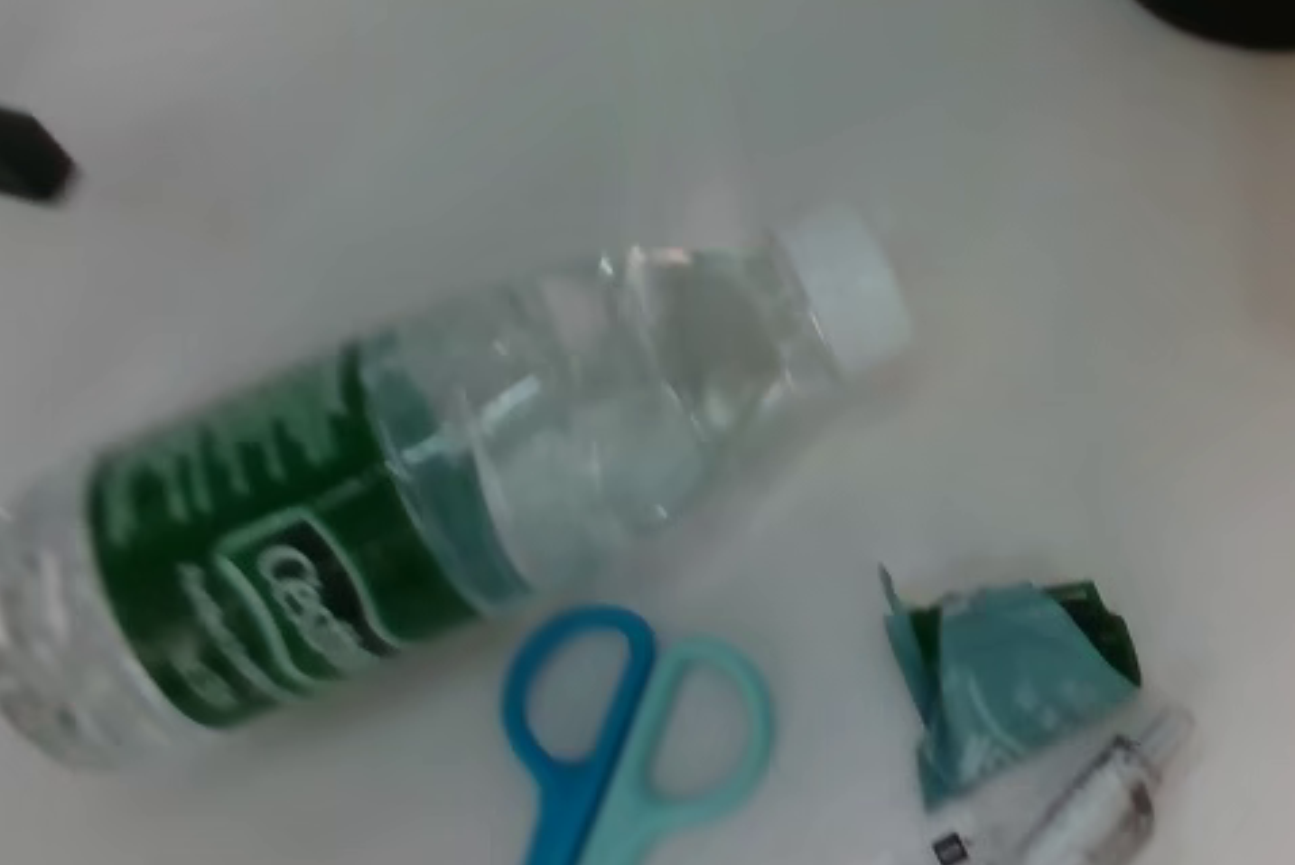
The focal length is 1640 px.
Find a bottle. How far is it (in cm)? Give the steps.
Location: (448, 467)
Opposite edges: (377, 334), (497, 613)
Apparent span = sqrt((497 - 377)^2 + (613 - 334)^2) = 304 px
Real span: about 5.7 cm
Distance from the camera = focal length * real span / apparent span = 1640 * 5.7 / 304 = 30.8 cm
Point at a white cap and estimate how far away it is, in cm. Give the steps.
Location: (843, 272)
Opposite edges: (816, 216), (884, 361)
Apparent span = sqrt((884 - 816)^2 + (361 - 216)^2) = 160 px
Real span: about 3.3 cm
Distance from the camera = focal length * real span / apparent span = 1640 * 3.3 / 160 = 33.8 cm
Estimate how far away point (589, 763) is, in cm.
31.1
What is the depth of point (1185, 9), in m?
0.350
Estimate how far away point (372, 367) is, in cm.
30.2
